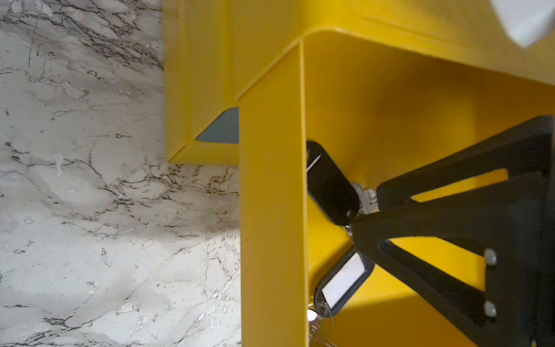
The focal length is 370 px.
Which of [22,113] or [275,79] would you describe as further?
[22,113]

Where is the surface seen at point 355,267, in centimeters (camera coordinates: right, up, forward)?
(4.1, -4.7, 19.5)

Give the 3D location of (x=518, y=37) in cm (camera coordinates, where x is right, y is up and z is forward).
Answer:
(5.8, 3.0, 9.2)

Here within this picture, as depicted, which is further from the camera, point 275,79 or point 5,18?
point 5,18

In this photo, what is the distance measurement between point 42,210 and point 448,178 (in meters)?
0.265

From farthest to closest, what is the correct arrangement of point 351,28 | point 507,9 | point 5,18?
point 5,18
point 351,28
point 507,9

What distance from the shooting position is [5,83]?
265 millimetres

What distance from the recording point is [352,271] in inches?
7.67

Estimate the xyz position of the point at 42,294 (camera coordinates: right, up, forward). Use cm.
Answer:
(-16.7, -8.1, 25.5)

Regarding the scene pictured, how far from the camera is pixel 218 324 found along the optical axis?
1.024 ft

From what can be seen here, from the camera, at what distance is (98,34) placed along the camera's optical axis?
0.302 meters

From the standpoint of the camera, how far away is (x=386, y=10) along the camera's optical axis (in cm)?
13.1

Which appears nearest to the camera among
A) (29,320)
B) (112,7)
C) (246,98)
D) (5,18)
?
(246,98)

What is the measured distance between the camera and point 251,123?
0.497 feet

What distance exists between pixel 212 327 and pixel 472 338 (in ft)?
0.768

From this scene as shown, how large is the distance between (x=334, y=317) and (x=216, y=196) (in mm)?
164

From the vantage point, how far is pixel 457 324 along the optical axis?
0.127 m

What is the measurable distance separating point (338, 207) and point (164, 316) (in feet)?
0.595

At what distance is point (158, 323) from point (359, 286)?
0.575 feet

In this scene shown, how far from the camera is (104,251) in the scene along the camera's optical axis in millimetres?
279

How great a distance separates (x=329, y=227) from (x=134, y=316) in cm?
18.0

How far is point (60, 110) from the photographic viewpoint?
11.00 inches
